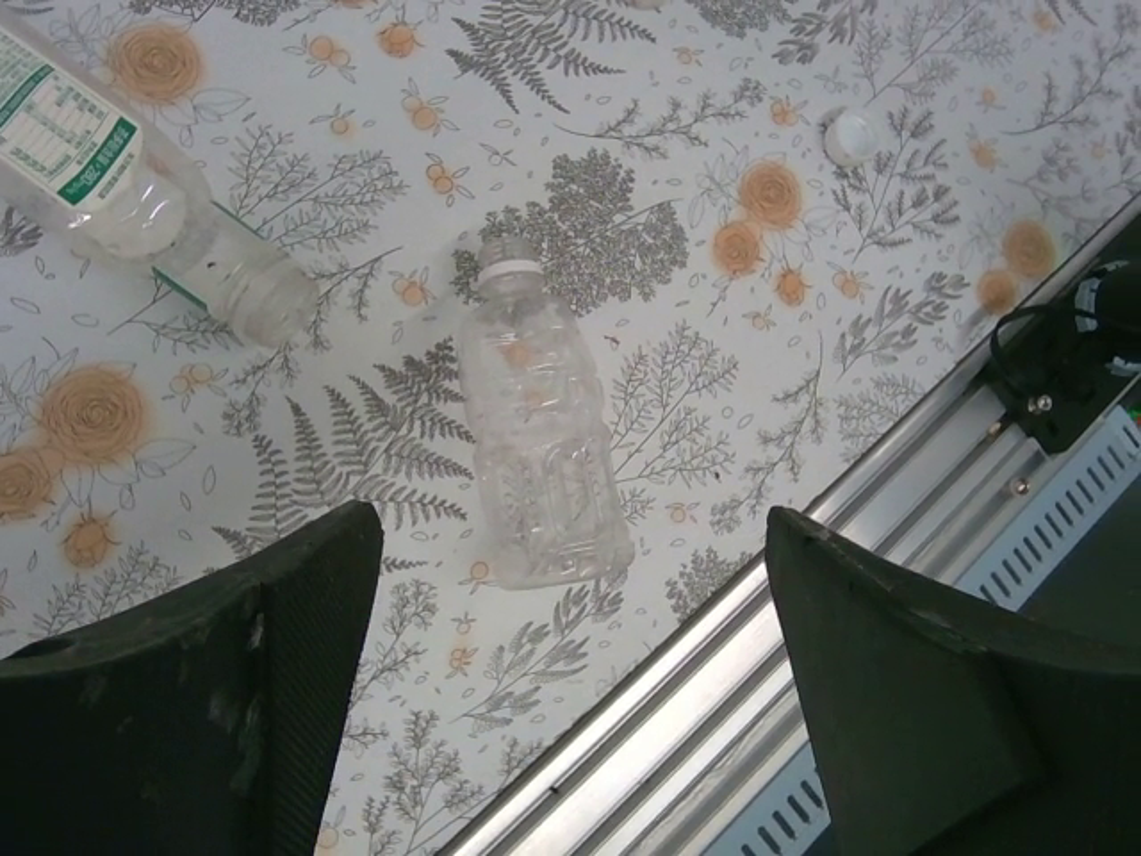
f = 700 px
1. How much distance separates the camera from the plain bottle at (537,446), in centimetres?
35.5 centimetres
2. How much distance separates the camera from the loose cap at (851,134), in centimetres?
41.1 centimetres
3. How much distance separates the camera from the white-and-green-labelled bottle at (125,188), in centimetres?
27.4 centimetres
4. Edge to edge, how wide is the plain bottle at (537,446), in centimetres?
7.1 centimetres
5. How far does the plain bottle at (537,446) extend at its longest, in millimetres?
170 millimetres
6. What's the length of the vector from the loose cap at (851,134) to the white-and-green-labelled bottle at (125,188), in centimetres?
37.9 centimetres
